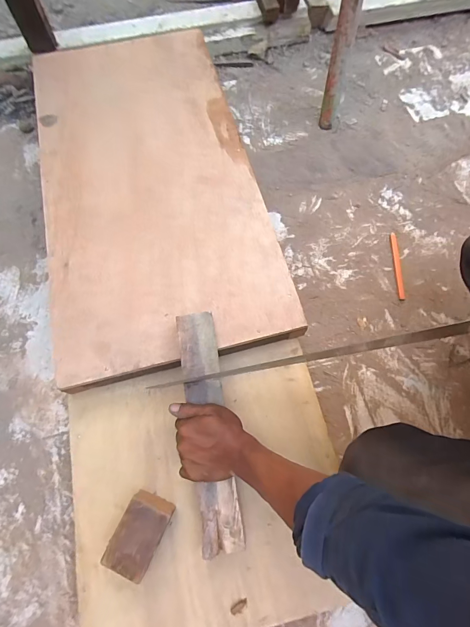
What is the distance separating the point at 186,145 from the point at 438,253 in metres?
0.582

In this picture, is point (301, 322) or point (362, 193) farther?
point (362, 193)

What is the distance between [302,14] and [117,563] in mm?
1321

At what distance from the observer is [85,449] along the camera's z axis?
51.8cm

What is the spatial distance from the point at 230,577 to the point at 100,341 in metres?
0.390

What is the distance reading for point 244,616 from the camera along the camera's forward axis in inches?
17.35

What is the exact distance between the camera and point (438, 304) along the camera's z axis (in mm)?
666

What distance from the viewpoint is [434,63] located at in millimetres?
926

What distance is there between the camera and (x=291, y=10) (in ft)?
3.017

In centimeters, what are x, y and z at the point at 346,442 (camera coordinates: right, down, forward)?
(19.1, 22.1, 56.4)

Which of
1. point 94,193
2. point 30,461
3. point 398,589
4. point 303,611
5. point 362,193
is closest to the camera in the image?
point 398,589

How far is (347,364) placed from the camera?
61.7 cm

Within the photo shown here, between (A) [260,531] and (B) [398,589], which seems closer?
(B) [398,589]

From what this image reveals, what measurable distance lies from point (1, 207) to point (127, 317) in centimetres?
50.1

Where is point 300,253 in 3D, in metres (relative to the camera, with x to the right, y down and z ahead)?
(0.142, -0.129, 0.706)

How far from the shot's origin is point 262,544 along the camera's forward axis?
47.0 cm

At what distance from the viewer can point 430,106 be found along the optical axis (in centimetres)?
86.3

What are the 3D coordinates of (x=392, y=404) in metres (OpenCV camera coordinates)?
(0.287, 0.166, 0.596)

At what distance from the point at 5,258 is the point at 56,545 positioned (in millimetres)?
567

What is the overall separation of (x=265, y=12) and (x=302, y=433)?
1084 mm

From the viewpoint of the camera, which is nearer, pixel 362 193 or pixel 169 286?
pixel 169 286

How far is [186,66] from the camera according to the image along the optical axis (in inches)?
30.35

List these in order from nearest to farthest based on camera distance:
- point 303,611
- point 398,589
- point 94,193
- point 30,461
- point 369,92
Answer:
point 398,589 → point 303,611 → point 30,461 → point 94,193 → point 369,92
